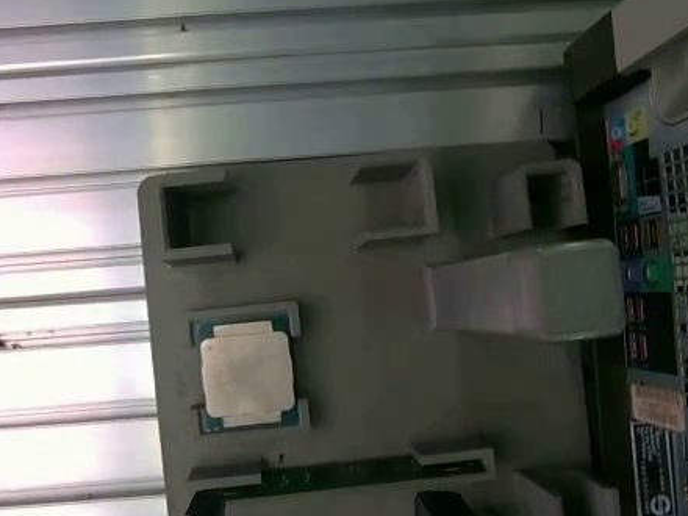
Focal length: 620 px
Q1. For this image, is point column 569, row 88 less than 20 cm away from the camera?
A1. no

